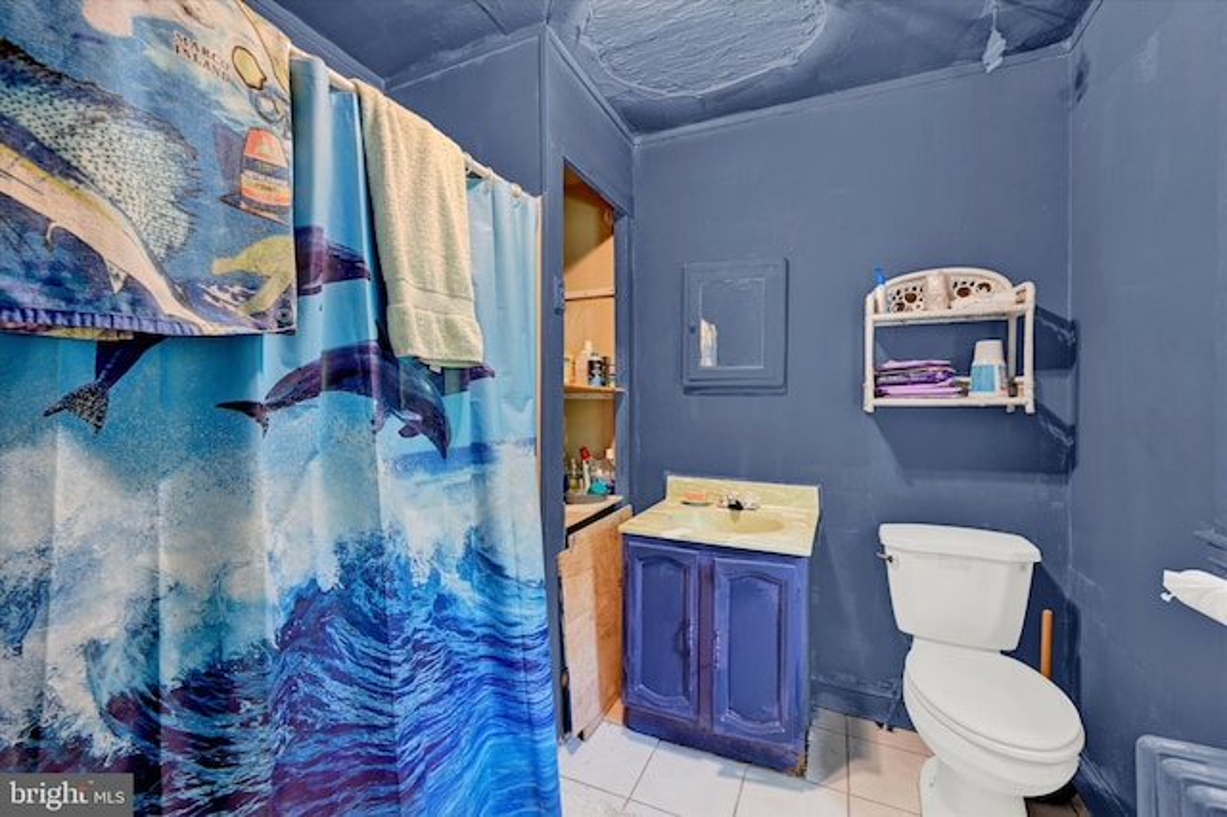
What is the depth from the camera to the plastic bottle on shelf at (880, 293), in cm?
182.8
